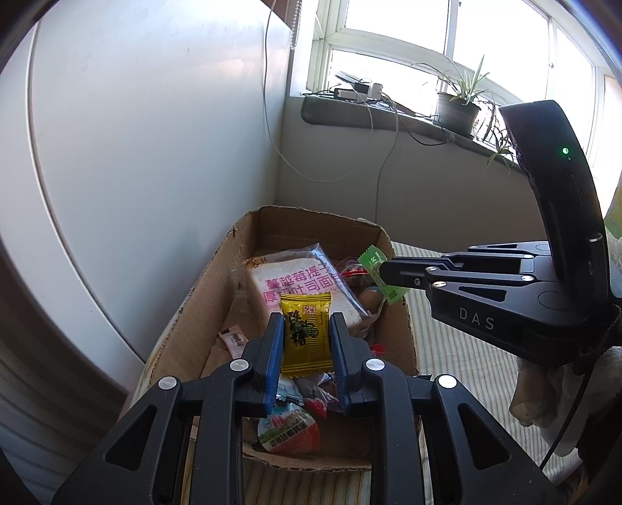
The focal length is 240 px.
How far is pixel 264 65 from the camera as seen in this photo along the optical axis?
0.340 metres

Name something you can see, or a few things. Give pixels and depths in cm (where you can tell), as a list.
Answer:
- wrapped toast loaf [296,284]: 21.3 cm
- cardboard box [218,272]: 21.4 cm
- window sill [389,113]
- yellow candy packet [307,334]: 11.4 cm
- potted plant [457,105]: 47.7 cm
- green packet [379,278]: 17.7 cm

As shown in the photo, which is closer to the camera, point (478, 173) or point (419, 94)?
point (478, 173)

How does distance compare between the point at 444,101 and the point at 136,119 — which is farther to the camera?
the point at 444,101

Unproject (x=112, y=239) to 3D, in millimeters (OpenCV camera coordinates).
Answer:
(-151, -15, 141)

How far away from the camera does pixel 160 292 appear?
22.0 cm

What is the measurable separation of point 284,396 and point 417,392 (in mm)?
106

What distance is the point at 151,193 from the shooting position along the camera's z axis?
179 mm

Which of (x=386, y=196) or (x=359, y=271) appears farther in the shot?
(x=386, y=196)

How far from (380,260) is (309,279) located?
6.6 centimetres

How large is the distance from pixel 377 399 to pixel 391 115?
649mm

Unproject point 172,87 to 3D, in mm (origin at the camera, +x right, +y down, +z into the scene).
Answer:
(-125, -159, 154)

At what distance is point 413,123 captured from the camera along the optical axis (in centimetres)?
51.9

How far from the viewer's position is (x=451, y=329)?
0.805 ft

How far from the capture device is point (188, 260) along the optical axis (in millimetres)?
277

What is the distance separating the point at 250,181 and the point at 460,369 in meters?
0.467

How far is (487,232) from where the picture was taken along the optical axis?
2.153ft

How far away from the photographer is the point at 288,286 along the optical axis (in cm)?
21.1
